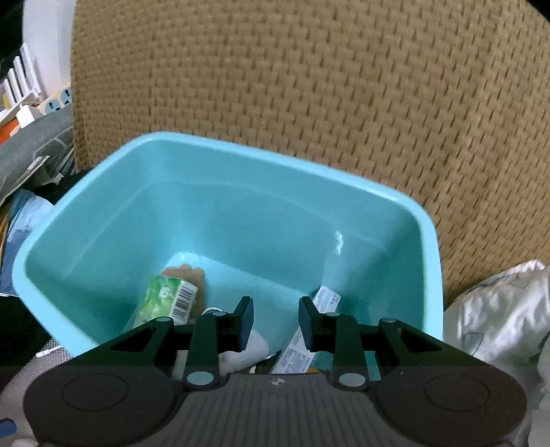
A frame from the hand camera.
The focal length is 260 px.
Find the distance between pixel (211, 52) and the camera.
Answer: Looks like 19.5 centimetres.
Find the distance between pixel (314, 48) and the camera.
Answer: Looks like 17.2 centimetres.
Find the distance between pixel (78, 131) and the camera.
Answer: Looks like 30.2 centimetres.
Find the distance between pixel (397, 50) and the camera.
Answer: Looks like 14.7 centimetres.
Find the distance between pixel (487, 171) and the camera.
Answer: Looks like 17.2 centimetres.
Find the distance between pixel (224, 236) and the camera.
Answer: Looks like 25.7 centimetres.
